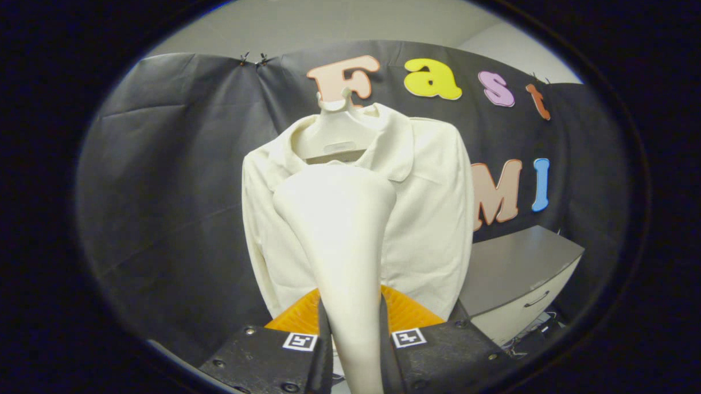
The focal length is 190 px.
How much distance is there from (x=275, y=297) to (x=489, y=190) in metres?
0.803

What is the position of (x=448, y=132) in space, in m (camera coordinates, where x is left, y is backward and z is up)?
(-0.160, -0.263, 0.125)

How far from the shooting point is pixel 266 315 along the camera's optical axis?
439 mm

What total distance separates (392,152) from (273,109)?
556 mm

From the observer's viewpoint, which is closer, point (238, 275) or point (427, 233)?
point (427, 233)

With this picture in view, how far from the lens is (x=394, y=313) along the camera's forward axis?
0.083 meters

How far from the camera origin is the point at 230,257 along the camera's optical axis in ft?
1.422

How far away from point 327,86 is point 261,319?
0.936 m

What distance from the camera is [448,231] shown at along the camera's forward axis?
261mm

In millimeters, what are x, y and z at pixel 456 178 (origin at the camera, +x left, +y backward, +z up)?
(-163, -256, 34)

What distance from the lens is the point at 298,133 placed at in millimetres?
282

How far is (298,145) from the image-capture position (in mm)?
279

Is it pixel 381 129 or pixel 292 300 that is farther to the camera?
pixel 292 300

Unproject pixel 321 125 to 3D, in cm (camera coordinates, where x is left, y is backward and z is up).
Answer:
(4.7, -28.3, 13.3)

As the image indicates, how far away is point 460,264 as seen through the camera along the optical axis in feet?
0.865

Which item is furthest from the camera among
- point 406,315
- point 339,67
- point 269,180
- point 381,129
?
point 339,67

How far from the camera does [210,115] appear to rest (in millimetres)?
429

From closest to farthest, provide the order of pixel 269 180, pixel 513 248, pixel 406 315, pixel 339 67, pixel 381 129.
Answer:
pixel 406 315
pixel 381 129
pixel 269 180
pixel 513 248
pixel 339 67

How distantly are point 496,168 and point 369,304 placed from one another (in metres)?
0.770

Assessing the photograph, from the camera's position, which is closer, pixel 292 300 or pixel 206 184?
pixel 292 300

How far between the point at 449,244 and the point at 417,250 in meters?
0.056

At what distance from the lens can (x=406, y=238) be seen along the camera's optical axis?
0.881 feet

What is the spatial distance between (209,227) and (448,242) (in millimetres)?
571
